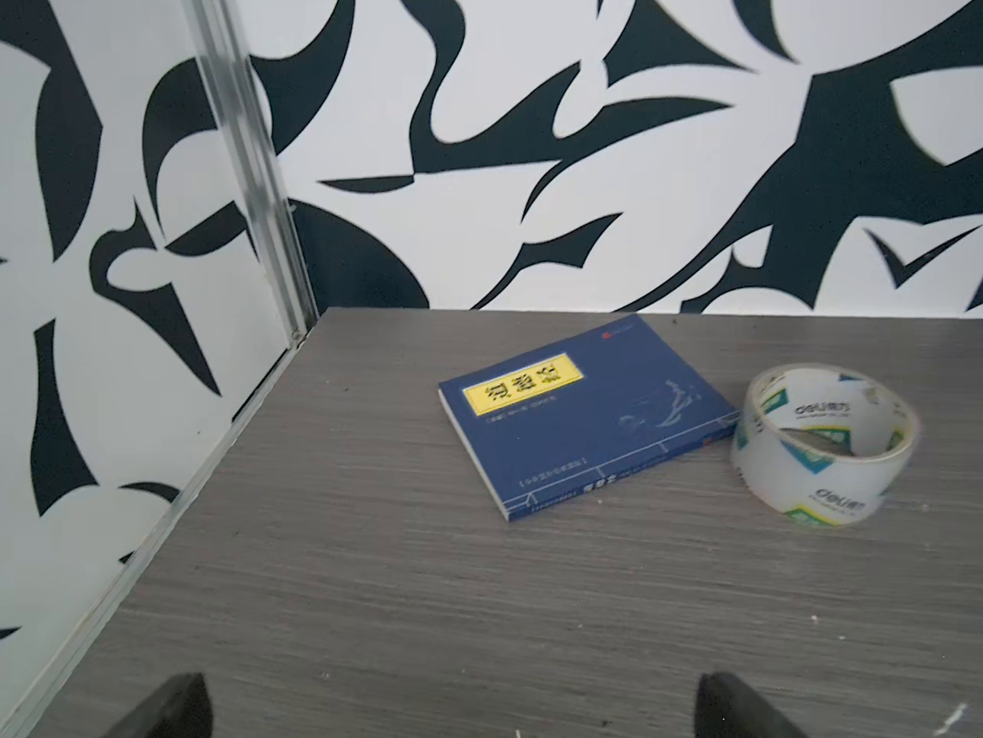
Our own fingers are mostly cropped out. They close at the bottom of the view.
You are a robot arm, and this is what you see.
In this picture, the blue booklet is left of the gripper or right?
right
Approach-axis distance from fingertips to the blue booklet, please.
27.2cm
